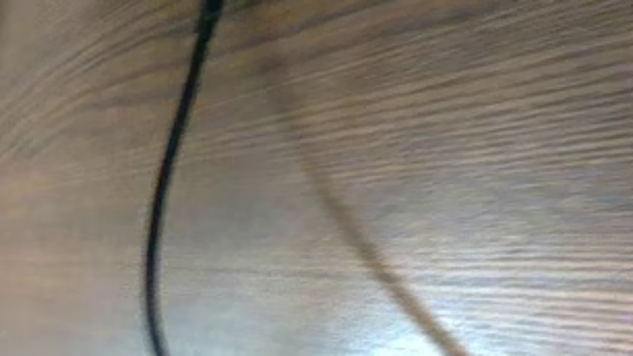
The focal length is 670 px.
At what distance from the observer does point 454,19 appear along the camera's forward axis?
0.536ft

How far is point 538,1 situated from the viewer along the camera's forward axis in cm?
14.8

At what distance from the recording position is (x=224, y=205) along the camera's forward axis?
0.250 meters

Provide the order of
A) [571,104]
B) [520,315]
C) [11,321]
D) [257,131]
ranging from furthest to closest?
[11,321] > [257,131] > [520,315] > [571,104]

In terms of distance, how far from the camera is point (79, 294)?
14.43 inches

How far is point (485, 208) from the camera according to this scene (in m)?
0.173

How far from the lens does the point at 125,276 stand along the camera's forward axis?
12.70 inches

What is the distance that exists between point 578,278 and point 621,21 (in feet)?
0.198

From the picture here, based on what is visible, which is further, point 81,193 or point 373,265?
point 81,193

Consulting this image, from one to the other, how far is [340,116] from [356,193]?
0.023 m

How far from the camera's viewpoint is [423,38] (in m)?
0.171

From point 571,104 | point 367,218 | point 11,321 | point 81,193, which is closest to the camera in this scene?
point 571,104

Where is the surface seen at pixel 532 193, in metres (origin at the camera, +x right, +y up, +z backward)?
(0.052, -0.004, -0.163)

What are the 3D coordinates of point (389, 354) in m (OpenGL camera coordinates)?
(0.023, -0.055, -0.213)

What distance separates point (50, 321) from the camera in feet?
1.337

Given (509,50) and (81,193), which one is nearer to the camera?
(509,50)

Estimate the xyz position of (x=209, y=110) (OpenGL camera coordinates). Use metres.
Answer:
(-0.038, 0.024, -0.240)

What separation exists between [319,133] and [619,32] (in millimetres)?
93

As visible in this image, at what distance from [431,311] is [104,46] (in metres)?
0.174

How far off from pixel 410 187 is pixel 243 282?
0.310 ft

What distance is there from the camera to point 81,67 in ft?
0.974
